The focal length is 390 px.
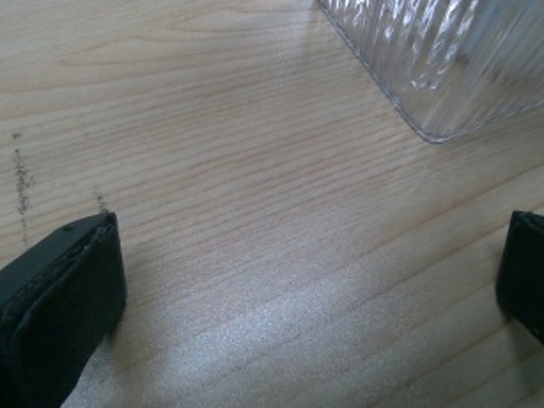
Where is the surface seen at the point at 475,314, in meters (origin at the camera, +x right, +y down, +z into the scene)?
(0.056, 0.031, 0.106)

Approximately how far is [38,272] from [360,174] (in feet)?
0.306

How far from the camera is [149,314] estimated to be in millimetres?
102

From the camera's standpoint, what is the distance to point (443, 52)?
107 mm

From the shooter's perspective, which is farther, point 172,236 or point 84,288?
point 172,236

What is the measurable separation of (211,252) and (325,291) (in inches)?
1.33

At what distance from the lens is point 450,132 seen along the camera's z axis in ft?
0.417

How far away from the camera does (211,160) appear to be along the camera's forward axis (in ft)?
0.404

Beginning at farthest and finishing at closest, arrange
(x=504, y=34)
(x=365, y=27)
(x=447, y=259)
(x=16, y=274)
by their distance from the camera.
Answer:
(x=365, y=27) > (x=447, y=259) > (x=504, y=34) > (x=16, y=274)

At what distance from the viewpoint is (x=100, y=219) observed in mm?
79

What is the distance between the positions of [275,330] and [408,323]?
0.119ft

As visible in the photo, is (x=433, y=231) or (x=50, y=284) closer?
(x=50, y=284)

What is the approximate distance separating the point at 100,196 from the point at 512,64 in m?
0.124

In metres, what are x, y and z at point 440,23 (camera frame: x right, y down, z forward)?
(0.046, -0.049, 0.104)

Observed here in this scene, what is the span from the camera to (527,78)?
11.7 centimetres

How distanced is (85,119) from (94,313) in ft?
0.252

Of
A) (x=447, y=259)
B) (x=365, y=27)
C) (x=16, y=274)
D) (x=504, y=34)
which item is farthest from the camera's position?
(x=365, y=27)

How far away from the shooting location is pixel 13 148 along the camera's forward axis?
4.73 inches

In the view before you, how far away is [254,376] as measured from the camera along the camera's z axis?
9.7 centimetres

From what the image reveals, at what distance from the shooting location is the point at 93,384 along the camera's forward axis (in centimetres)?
9.4

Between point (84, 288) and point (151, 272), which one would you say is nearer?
point (84, 288)

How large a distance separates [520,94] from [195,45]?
0.372 ft

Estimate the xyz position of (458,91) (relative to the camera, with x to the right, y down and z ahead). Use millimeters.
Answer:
(53, -32, 110)
